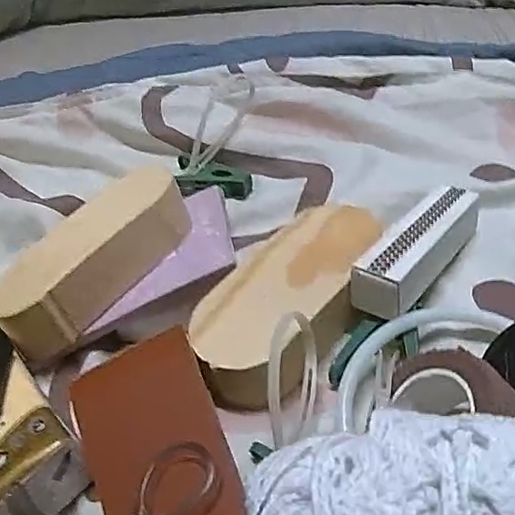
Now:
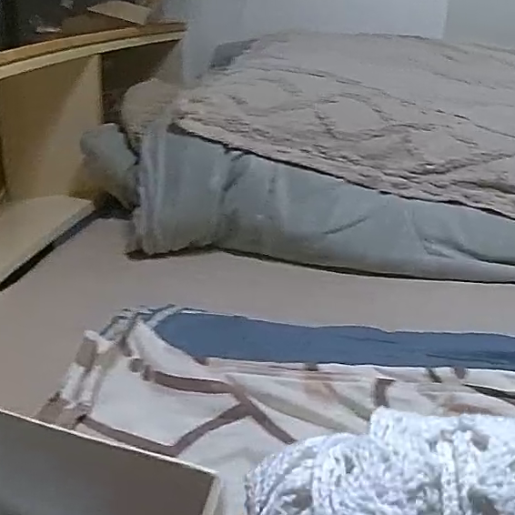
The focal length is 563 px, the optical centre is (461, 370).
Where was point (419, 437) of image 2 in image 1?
moved
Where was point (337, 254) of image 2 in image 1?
out of view
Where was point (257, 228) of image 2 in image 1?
out of view
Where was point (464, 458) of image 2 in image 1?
moved
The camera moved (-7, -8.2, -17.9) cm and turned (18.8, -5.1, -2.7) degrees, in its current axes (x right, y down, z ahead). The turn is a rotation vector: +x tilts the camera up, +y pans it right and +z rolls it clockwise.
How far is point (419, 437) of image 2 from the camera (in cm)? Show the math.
Same point in image 1: it moved, so can't triangulate
Depth by eye ≈ 9.3 cm
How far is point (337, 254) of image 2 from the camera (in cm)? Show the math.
Same point in image 1: out of view, so can't triangulate
Depth by eye ≈ 71.9 cm
